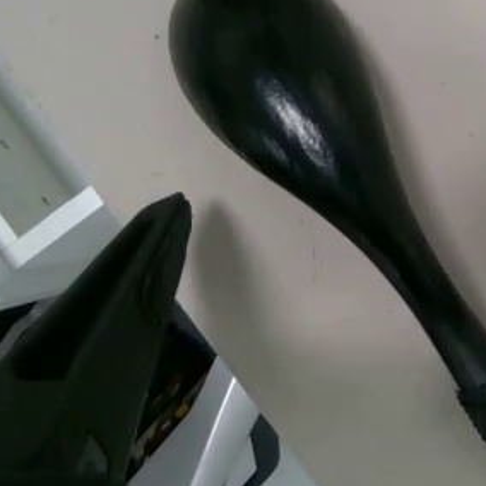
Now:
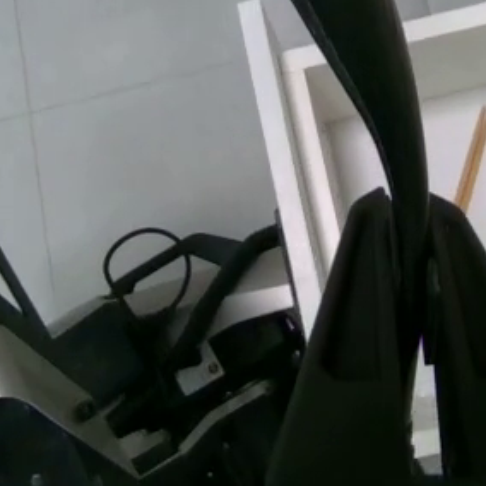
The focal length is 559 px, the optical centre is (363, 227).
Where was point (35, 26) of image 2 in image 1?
out of view
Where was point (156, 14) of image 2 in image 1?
out of view
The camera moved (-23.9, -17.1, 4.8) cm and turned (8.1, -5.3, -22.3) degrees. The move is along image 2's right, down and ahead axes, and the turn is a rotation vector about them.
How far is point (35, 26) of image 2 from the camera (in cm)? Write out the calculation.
Same point in image 1: out of view, so can't triangulate
Depth ≈ 98.5 cm
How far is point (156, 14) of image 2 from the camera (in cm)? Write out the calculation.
Same point in image 1: out of view, so can't triangulate
Depth ≈ 93.9 cm
